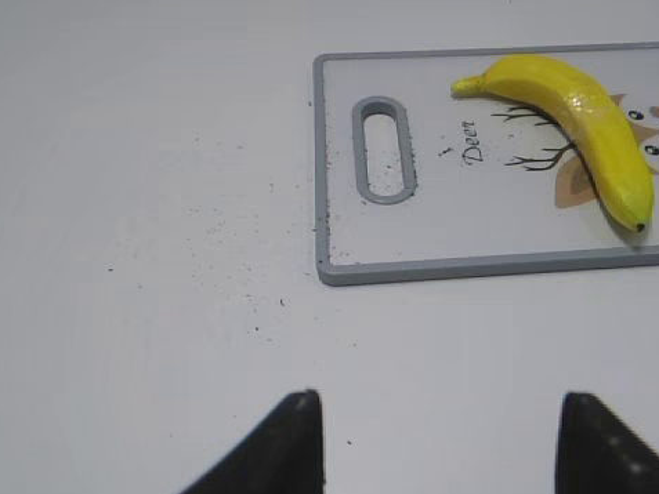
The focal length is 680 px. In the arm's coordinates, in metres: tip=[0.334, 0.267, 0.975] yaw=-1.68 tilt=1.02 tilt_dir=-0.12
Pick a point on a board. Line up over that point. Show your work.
Board: at (466, 207)
Going straight down, the gripper lands: below the image
Offset right in the image: about 0.026 m
Offset up in the image: about 0.254 m
Image right, in the arm's axes = (cos(yaw), sin(yaw)) = (cos(-1.68), sin(-1.68)) = (-0.109, -0.994)
Image up, in the arm's axes = (-sin(yaw), cos(yaw)) = (0.994, -0.109)
Move = offset right * image right + offset up * image up = 0.026 * (-0.109, -0.994) + 0.254 * (0.994, -0.109) = (0.250, -0.054) m
New position = tip + move = (0.334, 0.267) + (0.250, -0.054) = (0.584, 0.213) m
Distance to move = sqrt(0.250^2 + (-0.054)^2) = 0.256 m
Lined up before moving (within 0.02 m)? 0.256 >= 0.02, so no
